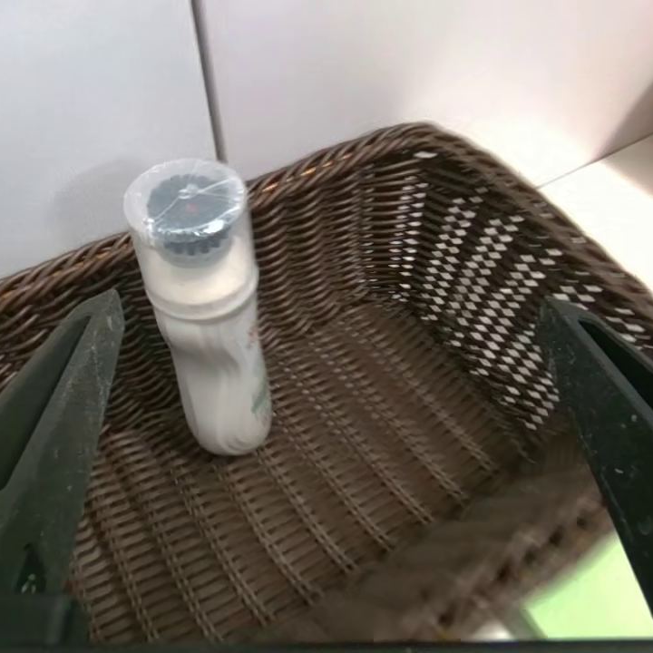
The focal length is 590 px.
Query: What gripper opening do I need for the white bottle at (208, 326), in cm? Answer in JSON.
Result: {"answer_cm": 3.7}
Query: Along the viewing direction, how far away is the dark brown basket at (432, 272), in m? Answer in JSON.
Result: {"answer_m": 0.322}
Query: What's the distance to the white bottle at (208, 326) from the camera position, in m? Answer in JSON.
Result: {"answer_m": 0.212}
